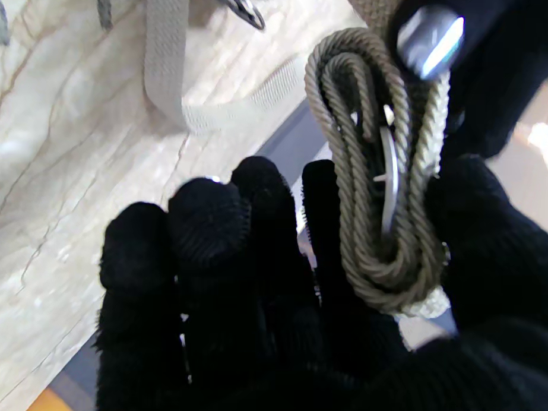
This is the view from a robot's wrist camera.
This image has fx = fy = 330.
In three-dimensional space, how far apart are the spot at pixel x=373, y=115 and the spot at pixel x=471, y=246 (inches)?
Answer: 2.0 in
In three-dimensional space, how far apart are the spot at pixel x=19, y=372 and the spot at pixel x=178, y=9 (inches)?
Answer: 13.8 in
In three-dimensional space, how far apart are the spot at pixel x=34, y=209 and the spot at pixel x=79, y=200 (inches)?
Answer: 1.4 in
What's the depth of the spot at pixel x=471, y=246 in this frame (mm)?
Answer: 71 mm
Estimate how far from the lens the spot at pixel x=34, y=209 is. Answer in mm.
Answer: 229 mm
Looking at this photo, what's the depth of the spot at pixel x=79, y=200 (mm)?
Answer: 261 mm
